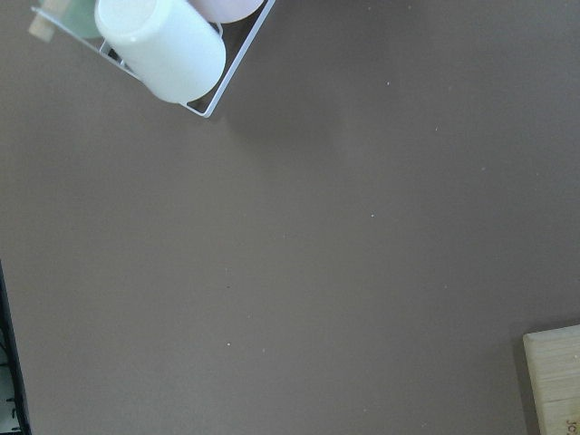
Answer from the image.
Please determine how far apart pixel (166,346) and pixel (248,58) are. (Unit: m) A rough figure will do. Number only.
0.32
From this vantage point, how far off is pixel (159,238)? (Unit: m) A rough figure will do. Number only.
0.45
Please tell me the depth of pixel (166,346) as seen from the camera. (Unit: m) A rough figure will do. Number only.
0.46
